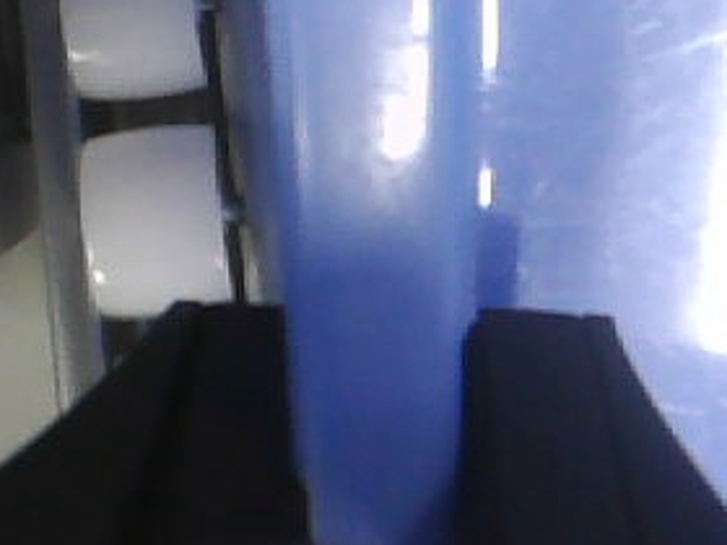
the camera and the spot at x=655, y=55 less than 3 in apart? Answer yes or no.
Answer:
No
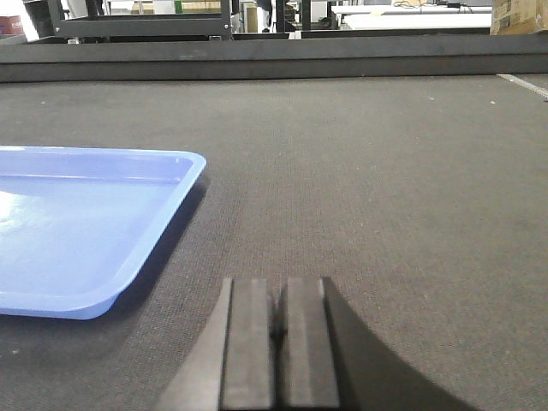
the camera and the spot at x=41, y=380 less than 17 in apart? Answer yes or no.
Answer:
Yes
